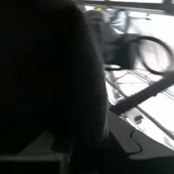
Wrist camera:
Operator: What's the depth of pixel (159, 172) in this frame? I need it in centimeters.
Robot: About 4.6 centimeters
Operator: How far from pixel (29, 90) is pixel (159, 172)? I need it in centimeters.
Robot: About 7.6 centimeters
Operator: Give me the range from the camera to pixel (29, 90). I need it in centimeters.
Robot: About 10.6 centimeters
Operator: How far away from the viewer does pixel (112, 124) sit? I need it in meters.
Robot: About 0.082 meters
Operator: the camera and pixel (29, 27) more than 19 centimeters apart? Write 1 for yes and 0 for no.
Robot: 0
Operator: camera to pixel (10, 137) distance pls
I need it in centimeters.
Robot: About 10.5 centimeters
